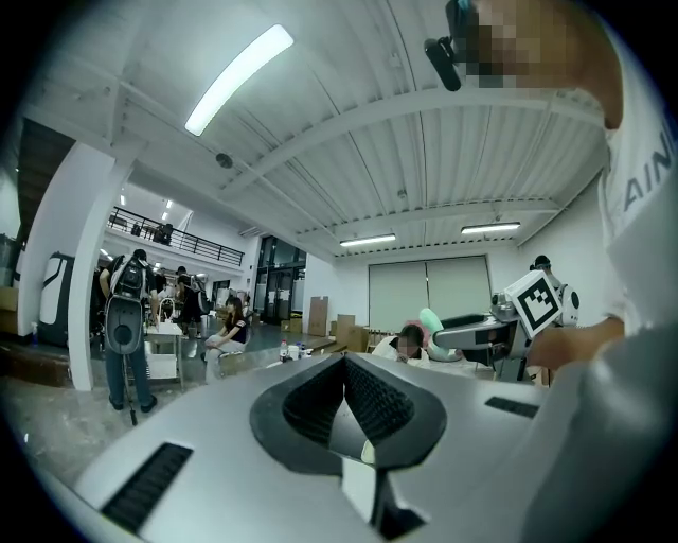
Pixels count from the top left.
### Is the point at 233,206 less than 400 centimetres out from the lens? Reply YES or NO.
YES

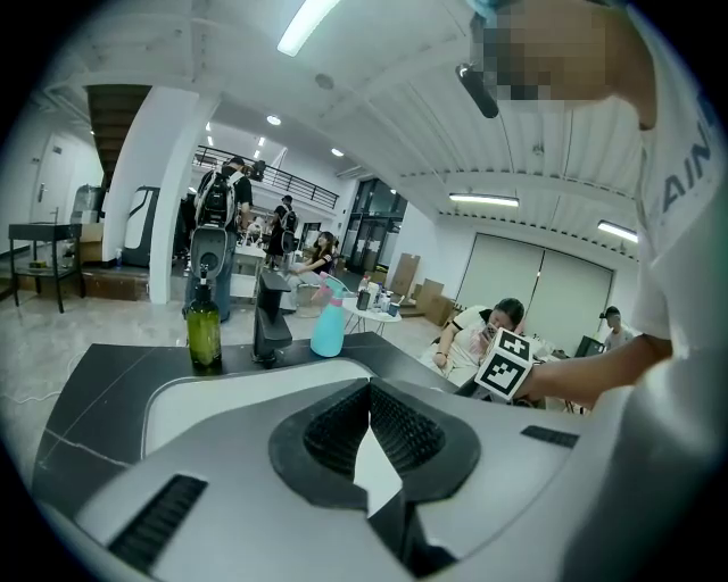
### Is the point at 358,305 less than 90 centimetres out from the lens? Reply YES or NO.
NO

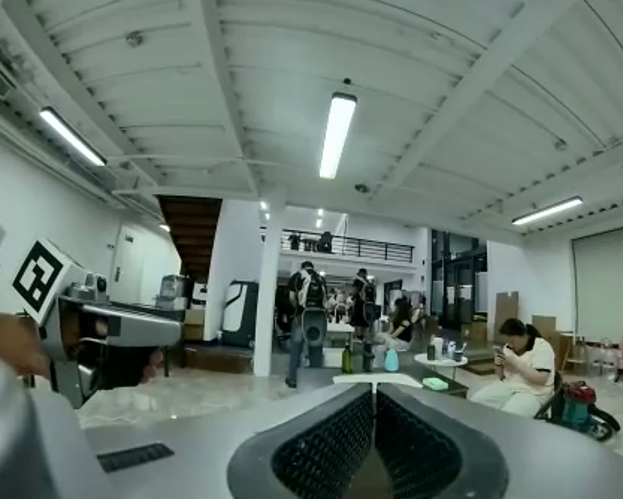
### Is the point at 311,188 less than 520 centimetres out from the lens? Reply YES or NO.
YES

